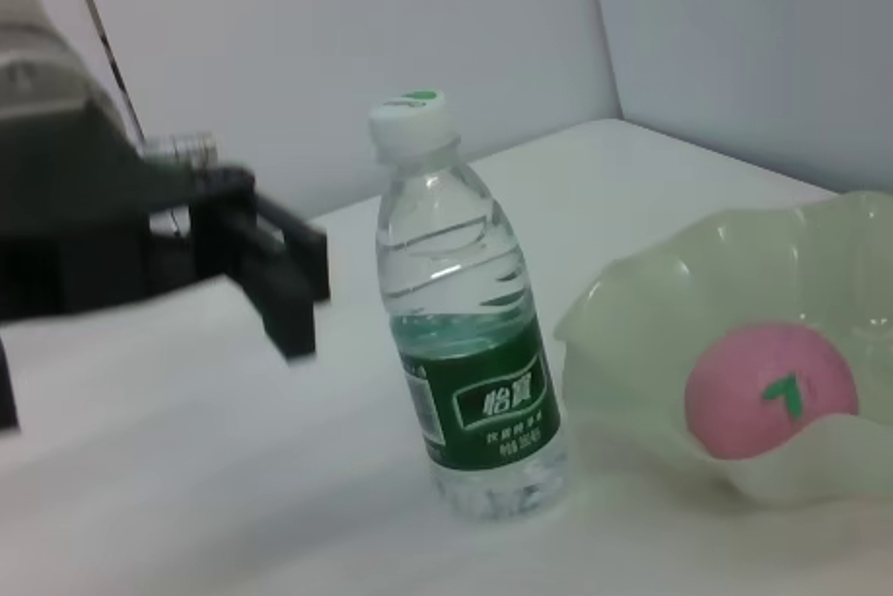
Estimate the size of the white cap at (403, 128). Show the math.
Actual size ≈ 2.8 cm
Edge pixels: (375, 139), (446, 113)
Size in the image = √((446 − 375)² + (139 − 113)²) = 76 px
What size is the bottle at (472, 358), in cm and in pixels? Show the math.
Actual size ≈ 17.8 cm
Edge pixels: (409, 93), (510, 516)
Size in the image = √((510 − 409)² + (516 − 93)²) = 435 px
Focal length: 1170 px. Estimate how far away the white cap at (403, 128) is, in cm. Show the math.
Depth = focal length × actual size / size in the image = 1170 × 2.8 / 76 = 43.1 cm
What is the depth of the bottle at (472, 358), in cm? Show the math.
Depth = focal length × actual size / size in the image = 1170 × 17.8 / 435 = 47.9 cm
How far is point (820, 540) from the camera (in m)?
0.44
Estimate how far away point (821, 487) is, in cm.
44.3
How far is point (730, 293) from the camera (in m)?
0.57
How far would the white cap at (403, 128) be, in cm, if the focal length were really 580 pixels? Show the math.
Depth = focal length × actual size / size in the image = 580 × 2.8 / 76 = 21.4 cm
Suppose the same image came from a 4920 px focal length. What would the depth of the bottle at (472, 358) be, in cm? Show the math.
Depth = focal length × actual size / size in the image = 4920 × 17.8 / 435 = 201.3 cm
